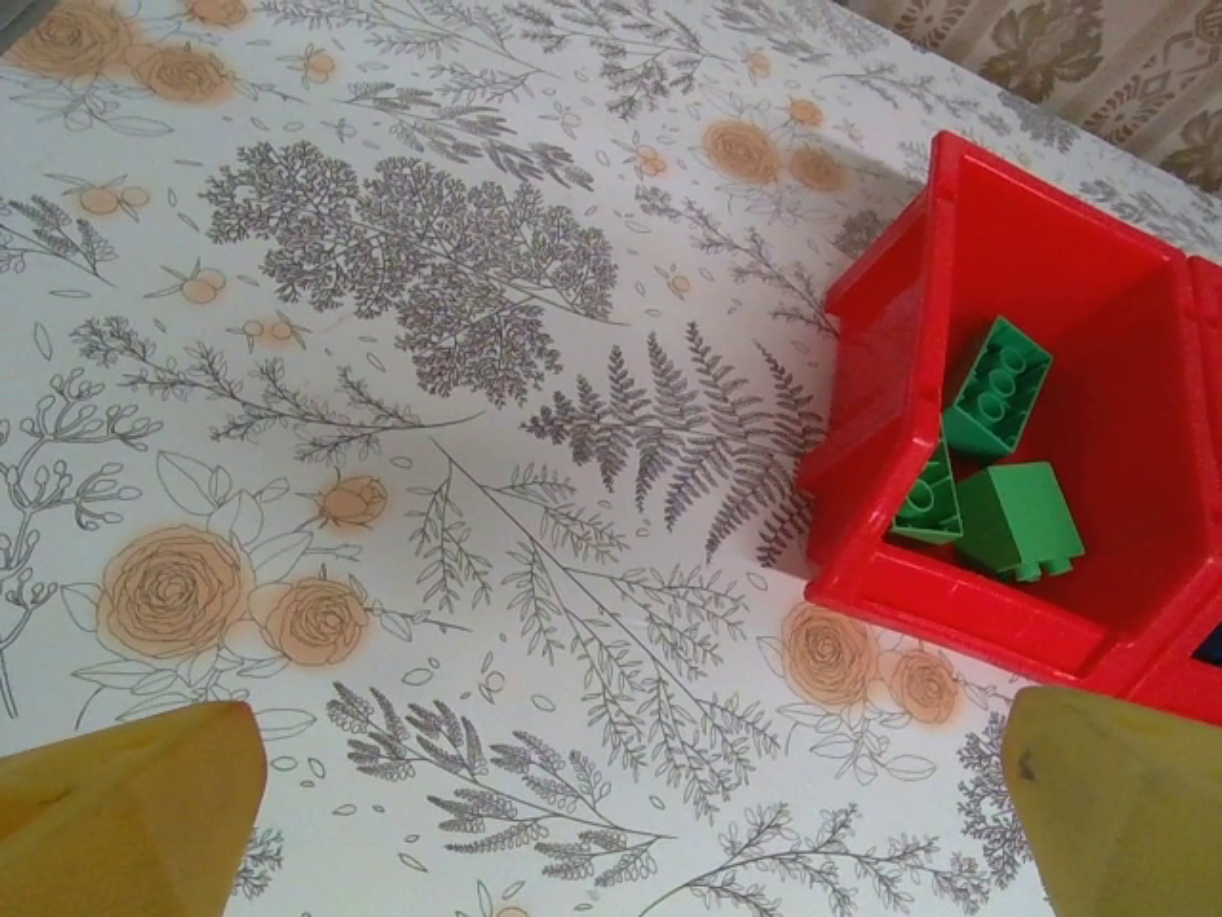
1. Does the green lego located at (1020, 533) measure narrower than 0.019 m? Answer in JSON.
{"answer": false}
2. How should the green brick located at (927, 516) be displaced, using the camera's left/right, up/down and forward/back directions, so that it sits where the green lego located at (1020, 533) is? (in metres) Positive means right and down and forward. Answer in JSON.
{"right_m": 0.031, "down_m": 0.006, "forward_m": -0.009}
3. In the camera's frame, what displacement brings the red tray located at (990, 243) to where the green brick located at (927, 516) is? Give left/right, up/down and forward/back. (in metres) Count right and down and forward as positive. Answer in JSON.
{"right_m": -0.036, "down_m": 0.112, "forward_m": -0.022}
